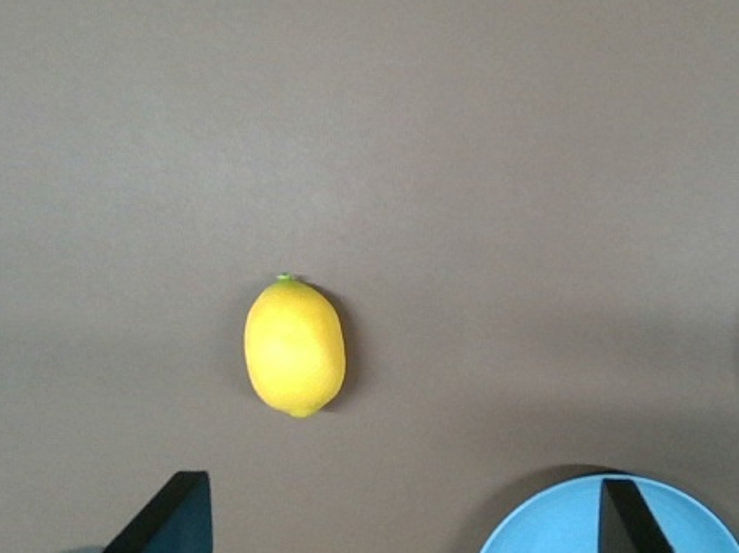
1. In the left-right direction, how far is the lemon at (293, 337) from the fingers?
8.6 cm left.
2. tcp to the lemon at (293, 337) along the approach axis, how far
24.6 cm.
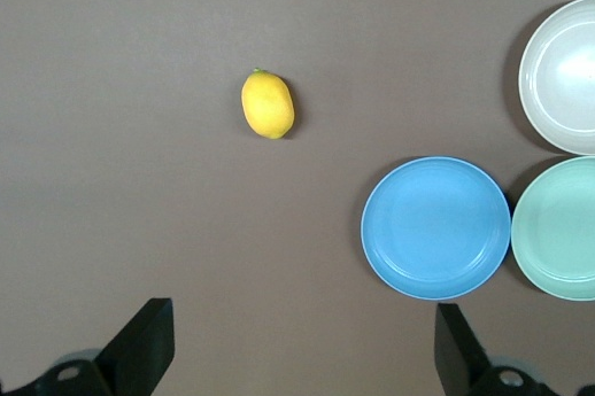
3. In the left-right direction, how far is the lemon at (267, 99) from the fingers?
7.2 cm left.
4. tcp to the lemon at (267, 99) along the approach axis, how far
39.4 cm.
